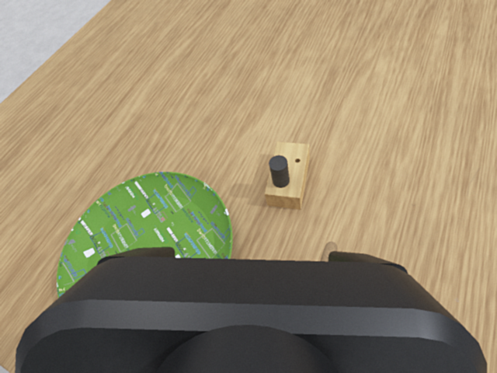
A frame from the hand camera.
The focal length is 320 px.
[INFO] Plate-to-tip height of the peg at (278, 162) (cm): 3.3
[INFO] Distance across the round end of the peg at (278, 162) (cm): 1.9
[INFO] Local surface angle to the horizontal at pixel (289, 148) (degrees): 0
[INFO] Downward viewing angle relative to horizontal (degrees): 56
